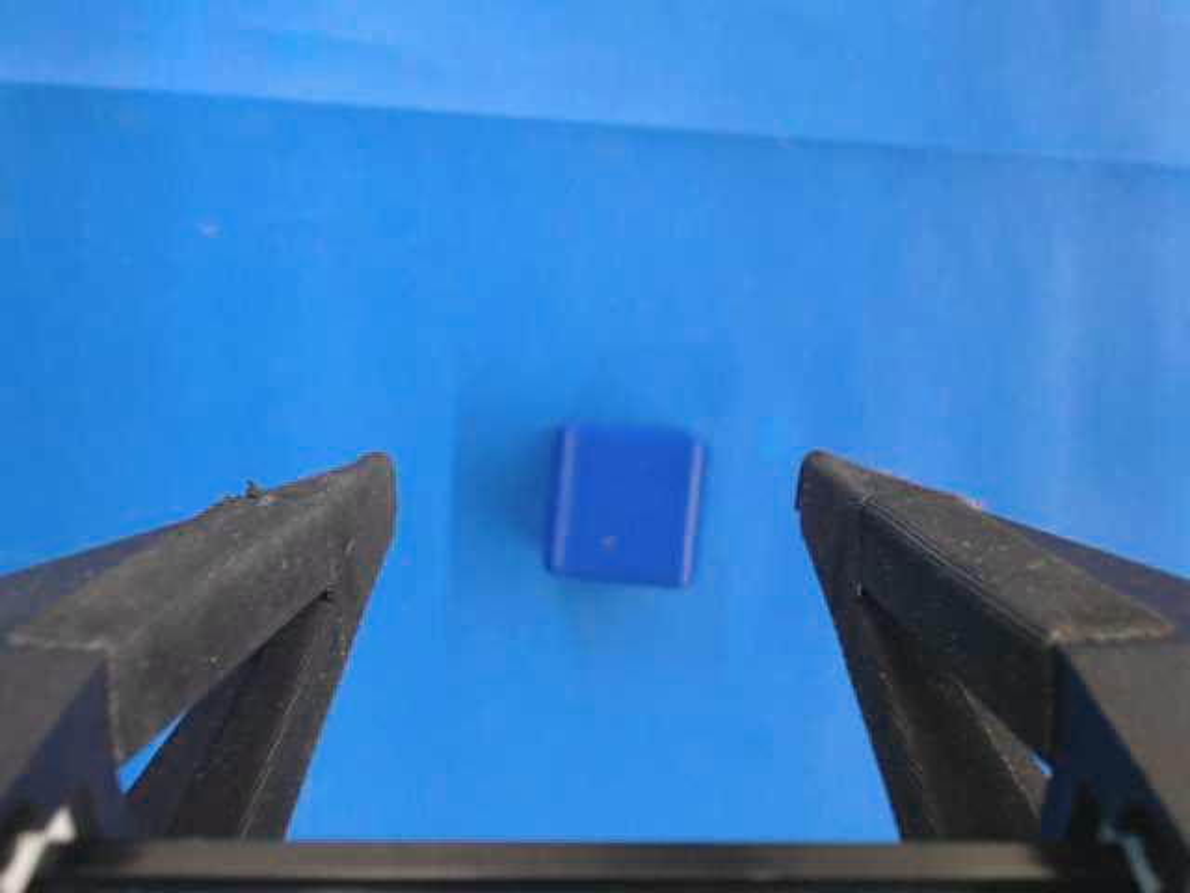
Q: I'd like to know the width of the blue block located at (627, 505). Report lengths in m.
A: ~0.040 m
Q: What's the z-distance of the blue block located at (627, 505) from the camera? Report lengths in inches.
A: ~12.2 in
